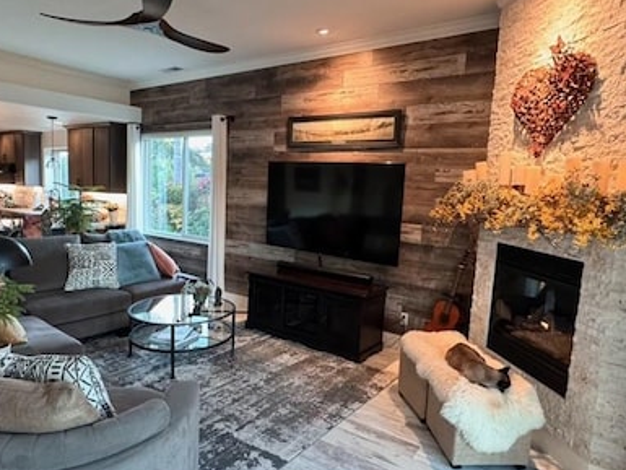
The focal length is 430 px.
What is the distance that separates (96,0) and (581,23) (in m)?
3.43

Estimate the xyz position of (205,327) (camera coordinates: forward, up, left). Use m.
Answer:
(3.89, -0.85, 0.99)

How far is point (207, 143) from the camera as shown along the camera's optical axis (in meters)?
5.74

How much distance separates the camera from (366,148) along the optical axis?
4239mm

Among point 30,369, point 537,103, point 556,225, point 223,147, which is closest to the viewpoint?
point 30,369

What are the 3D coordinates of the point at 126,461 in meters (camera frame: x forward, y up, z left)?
(1.51, -0.80, 0.67)

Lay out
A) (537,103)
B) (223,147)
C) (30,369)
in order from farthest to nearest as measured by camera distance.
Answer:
(223,147) → (537,103) → (30,369)

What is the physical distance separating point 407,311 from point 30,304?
3359 millimetres

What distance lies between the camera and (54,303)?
3.69m

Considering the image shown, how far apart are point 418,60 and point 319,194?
150 centimetres

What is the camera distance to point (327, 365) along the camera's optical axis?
3.72 m

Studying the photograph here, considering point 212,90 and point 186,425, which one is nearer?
point 186,425

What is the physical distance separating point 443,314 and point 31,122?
22.6 feet

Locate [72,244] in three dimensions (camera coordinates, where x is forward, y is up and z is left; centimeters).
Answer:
(425, -10, 242)

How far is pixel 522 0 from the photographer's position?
3.00m

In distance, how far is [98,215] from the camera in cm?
624

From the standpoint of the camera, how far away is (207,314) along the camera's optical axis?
11.6 ft

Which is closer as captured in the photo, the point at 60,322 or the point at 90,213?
the point at 60,322

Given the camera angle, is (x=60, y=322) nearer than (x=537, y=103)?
No

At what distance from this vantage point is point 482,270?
322 cm

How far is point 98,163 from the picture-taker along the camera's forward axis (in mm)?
6588

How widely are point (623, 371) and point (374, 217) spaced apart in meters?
2.23

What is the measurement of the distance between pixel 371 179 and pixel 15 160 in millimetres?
7674
